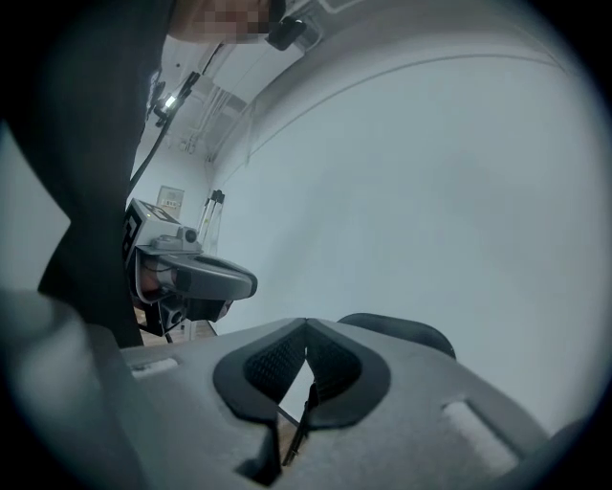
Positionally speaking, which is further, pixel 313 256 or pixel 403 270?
pixel 313 256

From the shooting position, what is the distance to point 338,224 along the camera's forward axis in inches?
22.44

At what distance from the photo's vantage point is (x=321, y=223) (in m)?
0.628

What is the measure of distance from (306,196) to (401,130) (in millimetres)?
514

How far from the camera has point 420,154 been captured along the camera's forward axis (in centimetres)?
36.9

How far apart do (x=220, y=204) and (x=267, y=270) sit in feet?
4.904

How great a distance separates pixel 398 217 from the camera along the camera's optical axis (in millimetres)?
422

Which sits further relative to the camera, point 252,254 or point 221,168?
point 221,168

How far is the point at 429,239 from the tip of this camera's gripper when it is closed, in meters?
0.452

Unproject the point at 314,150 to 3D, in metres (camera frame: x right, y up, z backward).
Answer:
(0.032, 0.530, -0.704)

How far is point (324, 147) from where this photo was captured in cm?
65.5

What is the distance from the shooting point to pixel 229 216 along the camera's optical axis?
1.457 metres

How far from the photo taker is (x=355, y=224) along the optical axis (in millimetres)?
524

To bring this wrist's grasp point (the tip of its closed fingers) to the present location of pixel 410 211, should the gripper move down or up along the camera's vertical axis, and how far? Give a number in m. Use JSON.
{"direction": "up", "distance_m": 0.168}

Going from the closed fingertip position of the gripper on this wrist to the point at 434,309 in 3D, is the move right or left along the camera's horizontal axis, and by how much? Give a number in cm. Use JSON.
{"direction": "right", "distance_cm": 37.8}

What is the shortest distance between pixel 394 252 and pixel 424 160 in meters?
0.335

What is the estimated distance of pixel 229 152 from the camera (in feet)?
6.249

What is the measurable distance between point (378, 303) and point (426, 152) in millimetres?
548

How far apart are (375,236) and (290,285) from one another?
1.558ft

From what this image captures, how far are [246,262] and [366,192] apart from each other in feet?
3.158

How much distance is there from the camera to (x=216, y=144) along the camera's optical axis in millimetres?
2158

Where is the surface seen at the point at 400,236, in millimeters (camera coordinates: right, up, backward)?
(295, 33, -416)

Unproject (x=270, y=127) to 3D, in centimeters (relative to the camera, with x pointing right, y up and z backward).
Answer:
(-36.1, 113.0, -110.8)

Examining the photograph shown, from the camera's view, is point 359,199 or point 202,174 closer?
point 359,199

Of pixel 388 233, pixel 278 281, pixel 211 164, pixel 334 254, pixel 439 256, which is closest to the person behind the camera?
pixel 439 256

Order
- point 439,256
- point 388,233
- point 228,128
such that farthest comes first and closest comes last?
point 228,128 → point 388,233 → point 439,256

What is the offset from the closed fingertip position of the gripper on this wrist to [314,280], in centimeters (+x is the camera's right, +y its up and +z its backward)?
(3.3, -9.8, -52.1)
